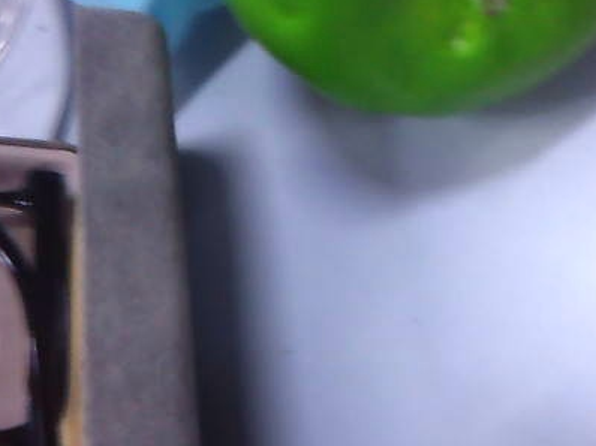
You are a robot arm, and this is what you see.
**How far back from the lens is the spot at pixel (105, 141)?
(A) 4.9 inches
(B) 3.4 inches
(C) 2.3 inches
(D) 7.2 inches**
(A)

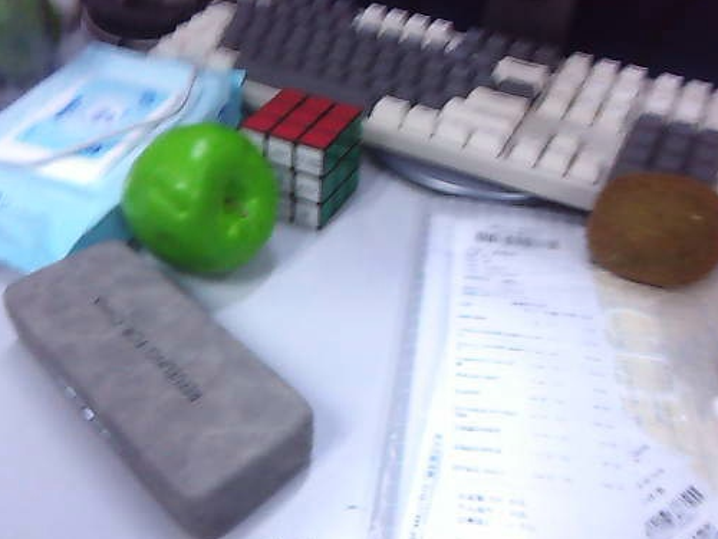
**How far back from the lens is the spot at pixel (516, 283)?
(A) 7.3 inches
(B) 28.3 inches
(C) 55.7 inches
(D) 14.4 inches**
(D)

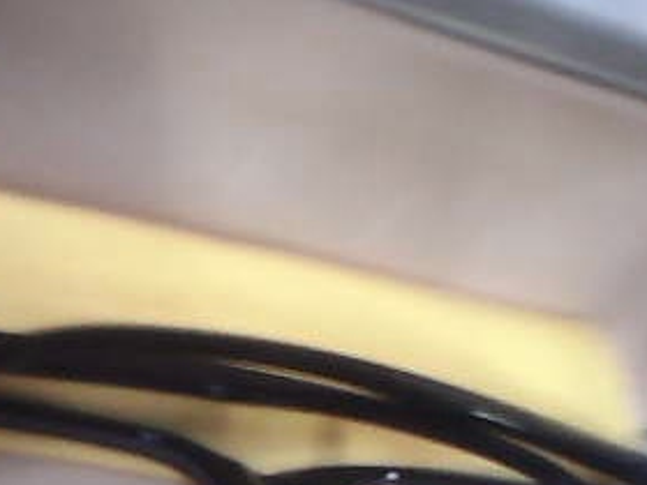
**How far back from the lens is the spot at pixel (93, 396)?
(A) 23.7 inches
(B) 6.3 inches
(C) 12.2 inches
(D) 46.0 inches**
(B)

